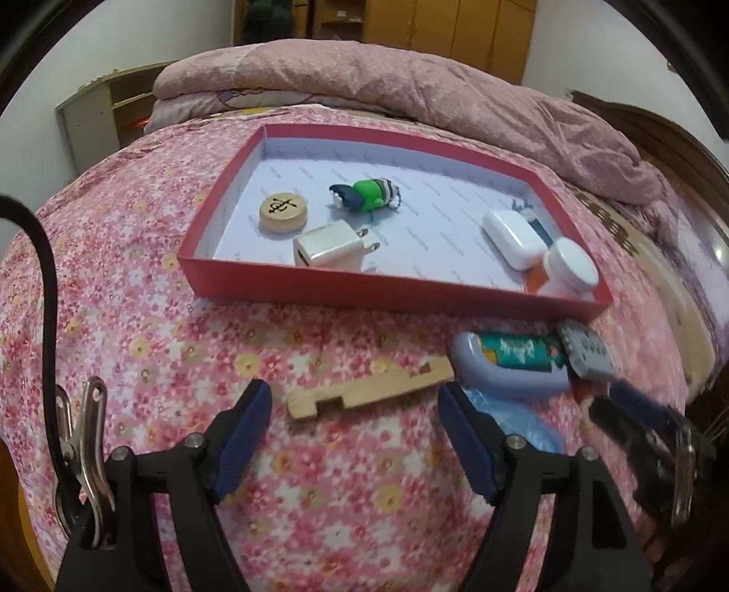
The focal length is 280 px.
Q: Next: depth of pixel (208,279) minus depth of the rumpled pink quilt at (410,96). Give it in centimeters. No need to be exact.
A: Around -37 cm, I think.
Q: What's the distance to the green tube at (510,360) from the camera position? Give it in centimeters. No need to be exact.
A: It's about 13 cm away.
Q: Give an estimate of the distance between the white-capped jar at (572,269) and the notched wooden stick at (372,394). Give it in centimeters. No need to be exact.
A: roughly 14 cm
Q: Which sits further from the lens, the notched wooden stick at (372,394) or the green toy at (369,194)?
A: I think the green toy.
